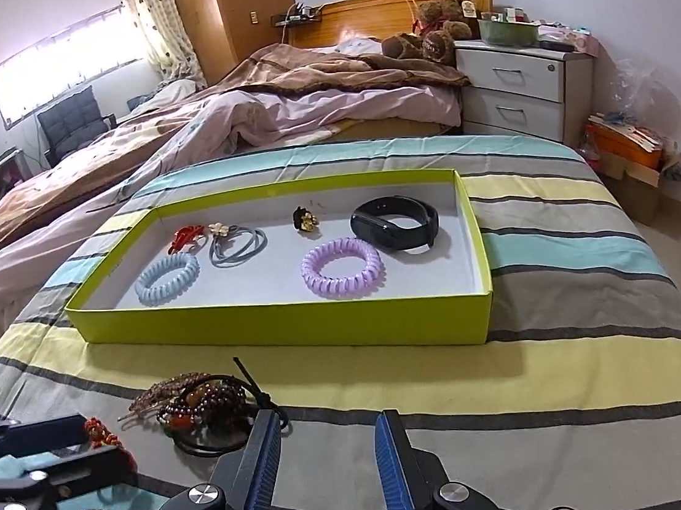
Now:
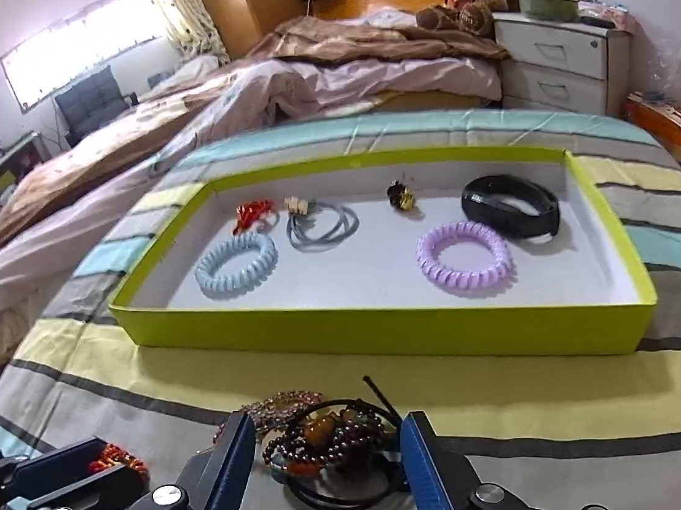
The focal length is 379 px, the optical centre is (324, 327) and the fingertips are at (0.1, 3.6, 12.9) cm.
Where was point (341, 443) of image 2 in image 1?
[205, 402]
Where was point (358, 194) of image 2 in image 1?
[272, 219]
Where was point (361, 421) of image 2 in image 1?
[222, 387]
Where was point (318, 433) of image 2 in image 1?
[195, 398]
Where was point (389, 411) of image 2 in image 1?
[251, 385]
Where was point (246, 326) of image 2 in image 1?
[166, 323]
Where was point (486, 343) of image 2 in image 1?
[337, 333]
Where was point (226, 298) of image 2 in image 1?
[155, 305]
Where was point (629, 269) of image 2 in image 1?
[481, 268]
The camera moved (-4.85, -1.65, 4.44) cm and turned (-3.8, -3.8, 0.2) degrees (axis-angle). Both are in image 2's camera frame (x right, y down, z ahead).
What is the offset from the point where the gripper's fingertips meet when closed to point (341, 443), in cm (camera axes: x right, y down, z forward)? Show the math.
Match in image 1: (205, 402)
Lens distortion: small
With the camera's turn undone = (205, 402) rotated by (3.8, 3.8, -0.2) degrees = (233, 375)
Disparity in x = 233 − 341 = -108 px
Pixels from centre = 233 − 324 = -91 px
Depth = (focal length × move right − pixels from centre × move ahead) / disparity = (379 × (-4.85) − (-91) × 4.44) / (-108) = (-1838.15 − (-404.04)) / (-108) = -1434.11 / (-108) = 13.3 cm
Right of the camera = (x − centre x) × depth / focal length = (341 − 324) × 13.3 / 379 = 0.6 cm
Down from the camera = (y − centre y) × depth / focal length = (443 − 327) × 13.3 / 379 = 4.1 cm
Offset = (right, down, depth) − fingertips = (0.6, 4.1, 13.3) − (0.1, 3.6, 12.9) = (0.5, 0.5, 0.4) cm
Would the fingertips close on that exact spot? yes
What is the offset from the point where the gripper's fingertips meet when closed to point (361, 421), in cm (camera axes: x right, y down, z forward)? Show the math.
Match in image 1: (222, 387)
Lens distortion: small
With the camera's turn undone = (222, 387) rotated by (3.8, 3.8, -0.2) degrees = (249, 361)
Disparity in x = 249 − 361 = -112 px
Pixels from centre = 249 − 324 = -75 px
Depth = (focal length × move right − pixels from centre × move ahead) / disparity = (379 × (-4.85) − (-75) × 4.44) / (-112) = (-1838.15 − (-333)) / (-112) = -1505.15 / (-112) = 13.4 cm
Right of the camera = (x − centre x) × depth / focal length = (361 − 324) × 13.4 / 379 = 1.3 cm
Down from the camera = (y − centre y) × depth / focal length = (421 − 327) × 13.4 / 379 = 3.3 cm
Offset = (right, down, depth) − fingertips = (1.3, 3.3, 13.4) − (0.1, 3.6, 12.9) = (1.2, -0.3, 0.5) cm
Would the fingertips close on that exact spot? maybe
